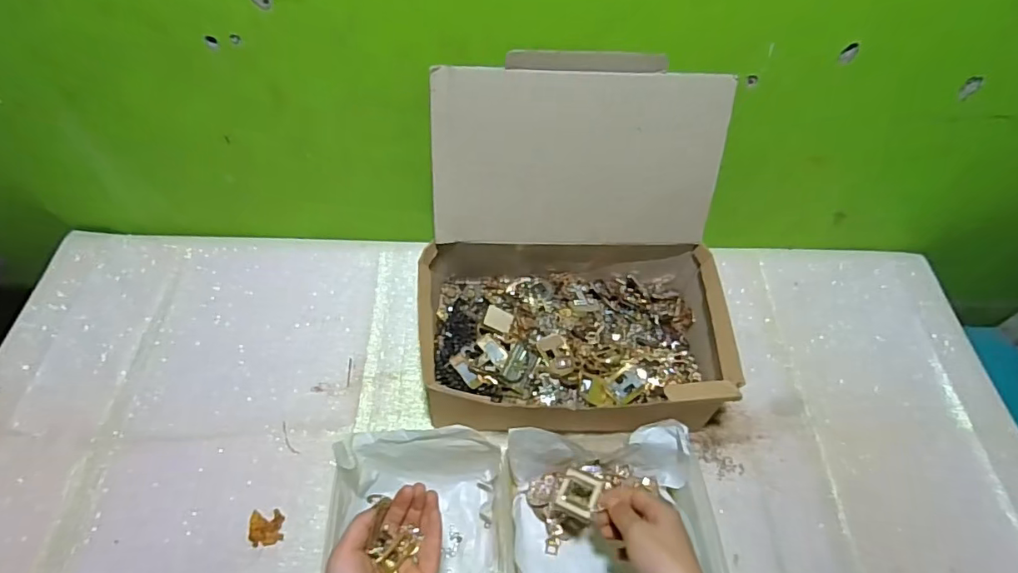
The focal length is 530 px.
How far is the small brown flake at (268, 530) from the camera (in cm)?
54.2
